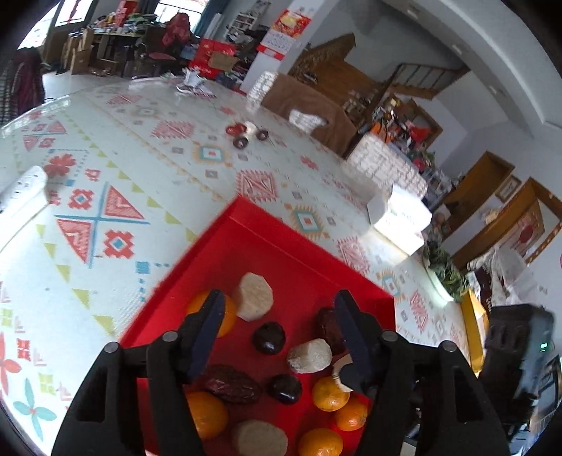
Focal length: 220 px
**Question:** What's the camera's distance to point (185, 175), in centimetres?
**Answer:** approximately 25.6 cm

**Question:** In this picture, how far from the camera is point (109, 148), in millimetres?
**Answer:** approximately 212 mm

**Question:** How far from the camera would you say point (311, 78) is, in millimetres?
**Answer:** approximately 2915 mm

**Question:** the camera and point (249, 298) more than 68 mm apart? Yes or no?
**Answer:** yes

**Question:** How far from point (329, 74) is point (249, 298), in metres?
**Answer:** approximately 4.340 m

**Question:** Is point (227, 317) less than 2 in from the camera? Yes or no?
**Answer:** no

